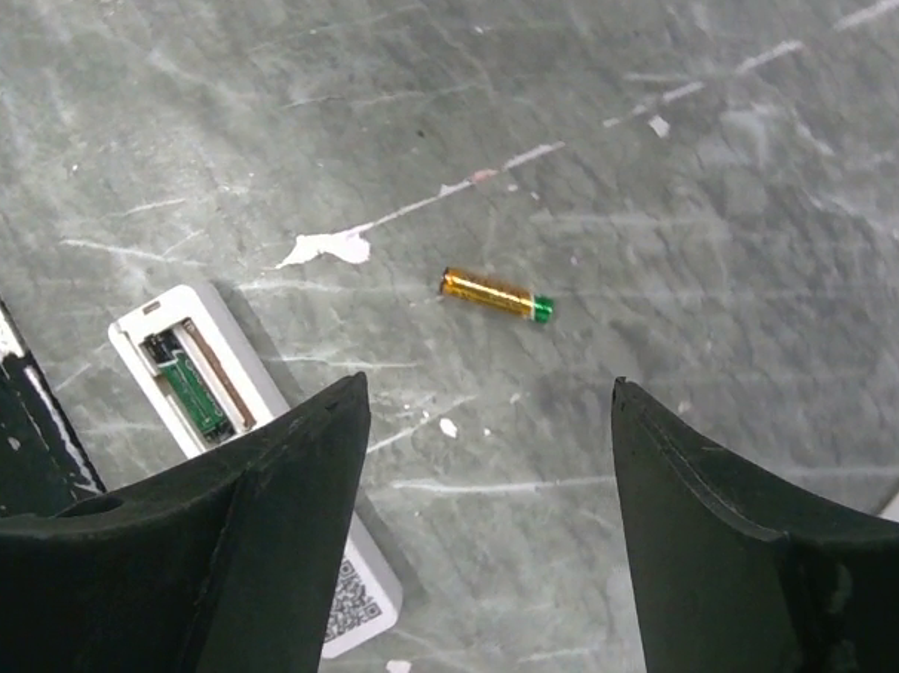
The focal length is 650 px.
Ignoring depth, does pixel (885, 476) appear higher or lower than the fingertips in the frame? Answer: lower
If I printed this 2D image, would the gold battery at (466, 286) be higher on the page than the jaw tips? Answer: yes
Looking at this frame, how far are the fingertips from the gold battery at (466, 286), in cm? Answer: 9.6
